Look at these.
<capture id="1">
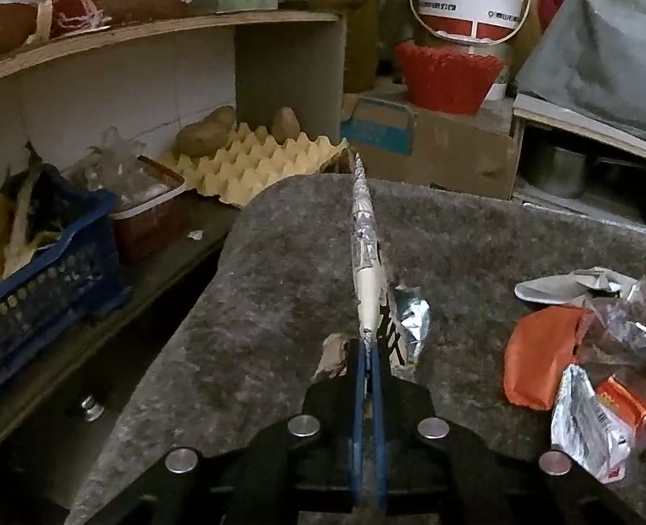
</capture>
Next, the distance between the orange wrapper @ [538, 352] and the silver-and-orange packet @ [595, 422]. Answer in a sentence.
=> From the orange wrapper @ [538, 352] to the silver-and-orange packet @ [595, 422] it is 2.6 inches.
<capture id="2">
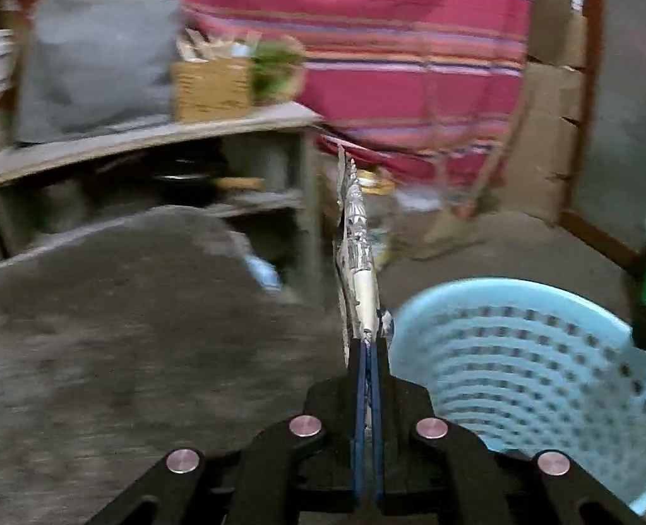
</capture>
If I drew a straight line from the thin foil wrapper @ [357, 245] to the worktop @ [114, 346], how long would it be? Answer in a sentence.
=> In the real scene, the thin foil wrapper @ [357, 245] and the worktop @ [114, 346] are separated by 9.8 inches, point to point.
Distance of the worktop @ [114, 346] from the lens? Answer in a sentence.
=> The distance from the camera to the worktop @ [114, 346] is 11.2 inches.
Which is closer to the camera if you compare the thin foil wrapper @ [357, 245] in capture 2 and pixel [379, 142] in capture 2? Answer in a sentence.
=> Weighing the thin foil wrapper @ [357, 245] in capture 2 against pixel [379, 142] in capture 2 for camera distance, the nearer is the thin foil wrapper @ [357, 245] in capture 2.
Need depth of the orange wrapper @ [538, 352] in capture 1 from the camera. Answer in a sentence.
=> The photo places the orange wrapper @ [538, 352] in capture 1 at a depth of 8.6 inches.
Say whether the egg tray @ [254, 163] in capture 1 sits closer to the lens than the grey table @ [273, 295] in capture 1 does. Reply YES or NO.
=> NO
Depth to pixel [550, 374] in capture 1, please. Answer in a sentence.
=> The distance between the camera and pixel [550, 374] in capture 1 comes out to 7.7 inches.
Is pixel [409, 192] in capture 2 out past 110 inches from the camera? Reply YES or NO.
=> NO
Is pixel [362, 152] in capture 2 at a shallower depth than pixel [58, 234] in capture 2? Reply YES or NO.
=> NO
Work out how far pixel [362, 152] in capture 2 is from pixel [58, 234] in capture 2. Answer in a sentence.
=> In the real scene, pixel [362, 152] in capture 2 and pixel [58, 234] in capture 2 are separated by 38.3 inches, point to point.
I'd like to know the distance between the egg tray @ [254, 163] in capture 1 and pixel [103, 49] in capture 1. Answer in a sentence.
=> As the crow flies, the egg tray @ [254, 163] in capture 1 to pixel [103, 49] in capture 1 is 13.6 inches.
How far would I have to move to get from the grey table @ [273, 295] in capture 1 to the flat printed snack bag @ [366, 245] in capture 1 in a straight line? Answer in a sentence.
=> The direct distance between the grey table @ [273, 295] in capture 1 and the flat printed snack bag @ [366, 245] in capture 1 works out to 6.7 inches.
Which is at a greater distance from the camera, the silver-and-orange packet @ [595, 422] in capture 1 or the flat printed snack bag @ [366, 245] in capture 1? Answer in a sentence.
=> Of the pair the silver-and-orange packet @ [595, 422] in capture 1 and the flat printed snack bag @ [366, 245] in capture 1, the one farther out is the silver-and-orange packet.
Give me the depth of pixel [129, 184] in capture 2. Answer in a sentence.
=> Measured from the camera, pixel [129, 184] in capture 2 is 38.0 inches away.
